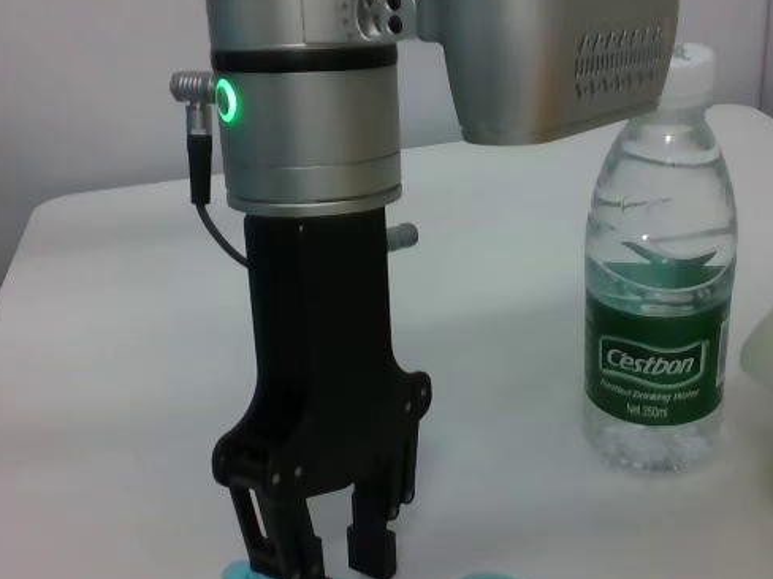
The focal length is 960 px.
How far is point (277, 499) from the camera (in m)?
0.29
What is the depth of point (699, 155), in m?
0.36
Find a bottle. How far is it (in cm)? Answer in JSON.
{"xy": [662, 225], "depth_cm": 36.5}
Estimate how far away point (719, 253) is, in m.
0.37
